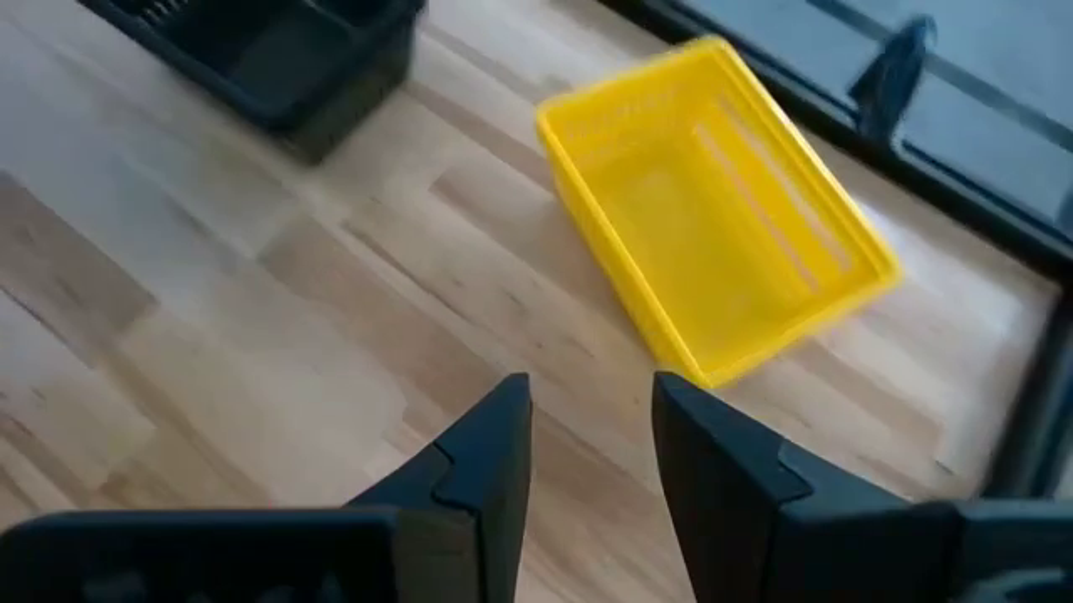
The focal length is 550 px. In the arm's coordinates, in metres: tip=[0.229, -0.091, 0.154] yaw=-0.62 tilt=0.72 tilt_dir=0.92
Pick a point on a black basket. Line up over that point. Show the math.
Black basket: pixel (299, 59)
Spot straight below the gripper: (554, 463)
Offset right in the image ~ -0.161 m
Offset up in the image ~ 0.243 m
Image right, in the arm's axes = (cos(yaw), sin(yaw)) = (cos(-0.62), sin(-0.62)) = (0.814, -0.581)
Image up, in the arm's axes = (-sin(yaw), cos(yaw)) = (0.581, 0.814)
Move = offset right * image right + offset up * image up = -0.161 * (0.814, -0.581) + 0.243 * (0.581, 0.814) = (0.010, 0.291) m
Target = tip + move = (0.229, -0.091) + (0.010, 0.291) = (0.239, 0.200) m
Distance to move = sqrt(0.010**2 + 0.291**2) = 0.291 m
Lined up before the move (within 0.02 m)? 0.291 >= 0.02, so no
